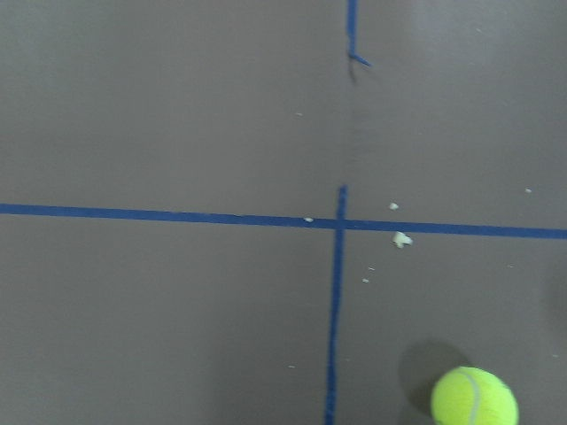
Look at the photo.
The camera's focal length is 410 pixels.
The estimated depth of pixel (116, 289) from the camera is 406 mm.
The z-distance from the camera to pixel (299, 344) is 400 mm.
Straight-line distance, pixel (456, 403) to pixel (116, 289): 329 mm.
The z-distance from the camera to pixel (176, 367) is 400 mm.
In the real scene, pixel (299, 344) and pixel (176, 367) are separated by 122 mm, point to point.
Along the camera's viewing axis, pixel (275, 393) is 396 mm out.
